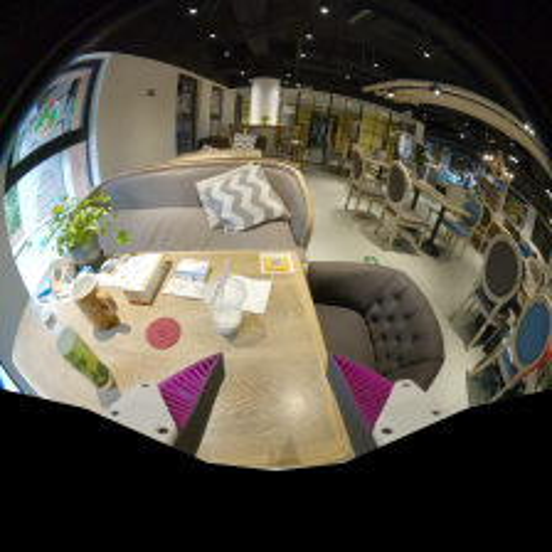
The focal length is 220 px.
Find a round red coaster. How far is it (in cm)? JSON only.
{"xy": [163, 331], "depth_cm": 43.3}
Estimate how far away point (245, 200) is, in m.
1.202
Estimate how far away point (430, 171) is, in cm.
460.7
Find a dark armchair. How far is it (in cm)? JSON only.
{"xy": [375, 314], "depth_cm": 79.3}
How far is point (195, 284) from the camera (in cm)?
55.7
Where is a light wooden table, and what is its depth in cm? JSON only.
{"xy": [259, 383], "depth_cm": 37.2}
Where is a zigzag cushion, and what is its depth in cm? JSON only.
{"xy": [240, 198], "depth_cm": 120.0}
